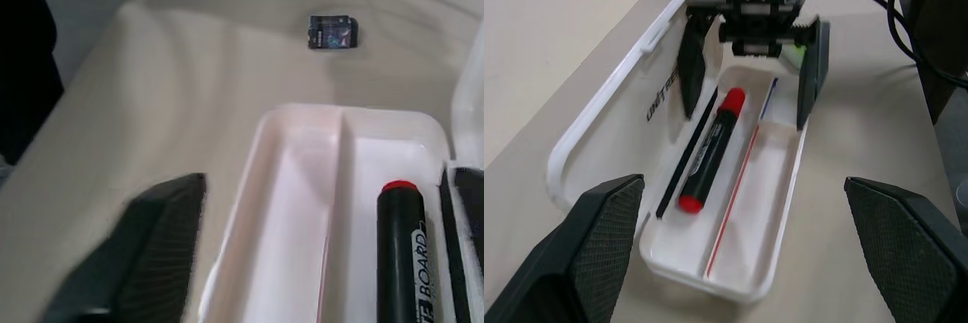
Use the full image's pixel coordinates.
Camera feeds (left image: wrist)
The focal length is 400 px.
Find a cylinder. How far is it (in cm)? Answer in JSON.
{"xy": [401, 287], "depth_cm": 12.7}
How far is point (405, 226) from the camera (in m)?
0.14
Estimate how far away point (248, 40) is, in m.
0.24
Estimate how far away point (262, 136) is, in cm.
18.3
